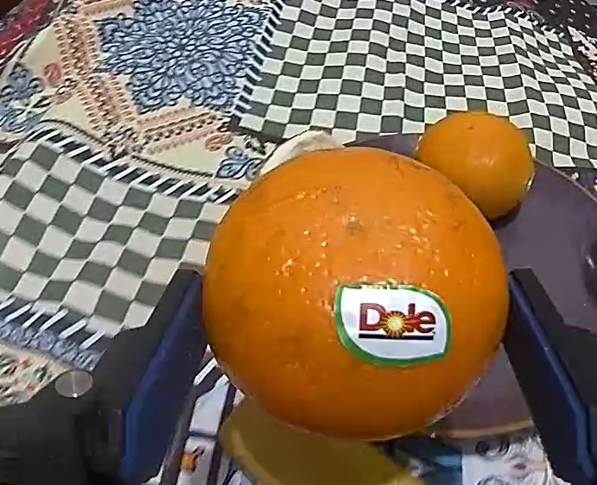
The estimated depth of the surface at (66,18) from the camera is 32.8 cm.
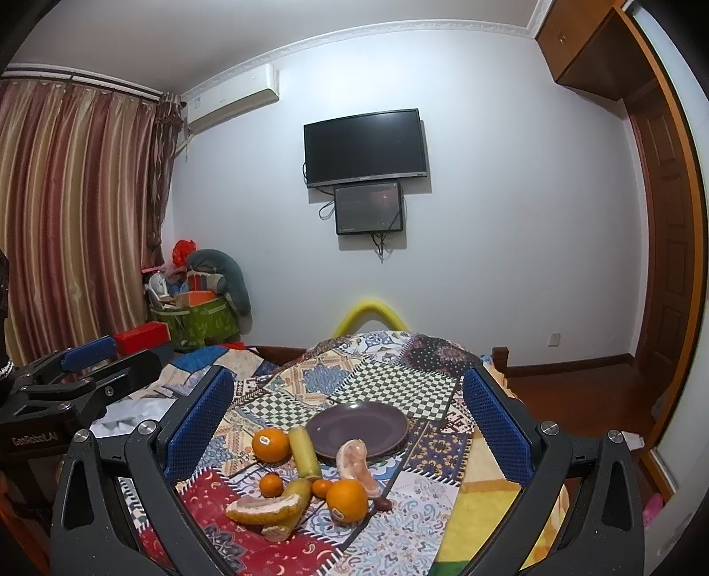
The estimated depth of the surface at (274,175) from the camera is 167.9 cm.
